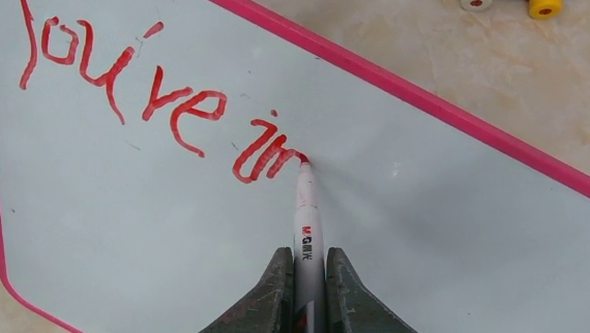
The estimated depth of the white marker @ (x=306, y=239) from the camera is 134 mm.
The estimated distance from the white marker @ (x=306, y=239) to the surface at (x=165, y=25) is 107 mm.
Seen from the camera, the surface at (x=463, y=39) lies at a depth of 409 mm.
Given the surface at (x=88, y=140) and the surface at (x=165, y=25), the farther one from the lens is the surface at (x=88, y=140).
